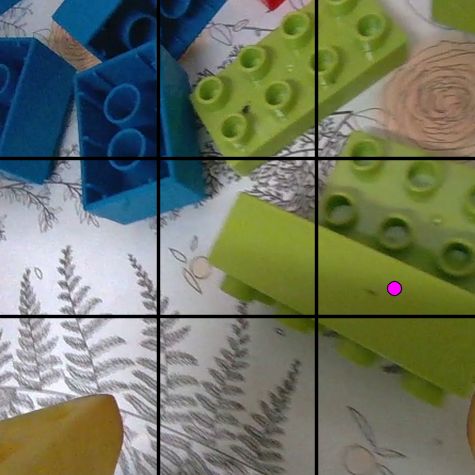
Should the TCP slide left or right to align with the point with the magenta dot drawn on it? right
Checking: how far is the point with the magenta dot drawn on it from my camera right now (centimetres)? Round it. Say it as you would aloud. nine centimetres
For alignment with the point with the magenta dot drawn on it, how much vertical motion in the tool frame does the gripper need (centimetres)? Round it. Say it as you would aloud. three centimetres up
